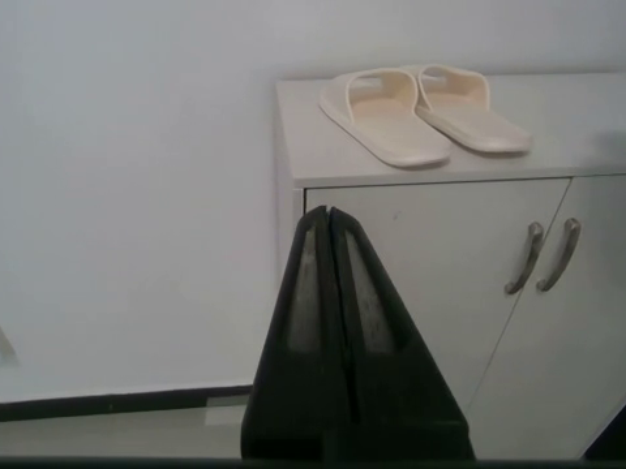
Is the doors at (438, 272) at a shallower depth than the point at (21, 211)?
Yes.
How far away does the point at (260, 150) sit from the point where this was shot in centimeters?
It's 53.2 cm away.
Based on this photo, what's the distance between the doors at (438, 272) and the point at (99, 404) in centimeters?
About 68.5 cm.
Looking at this photo, what's the depth of the point at (21, 215) in centimeters?
53.0 cm from the camera.
How far does the camera sit from the point at (99, 404) in centimeters?
74.8 cm or so.
I'd like to know how much farther the point at (123, 21) is than the point at (401, 222) from where the camera is. Report lengths in centimeters.
Approximately 10.4 cm.
How far do you reckon the point at (21, 211) is from the point at (401, 222) in centimeters?
Best guess: 48.8 cm.
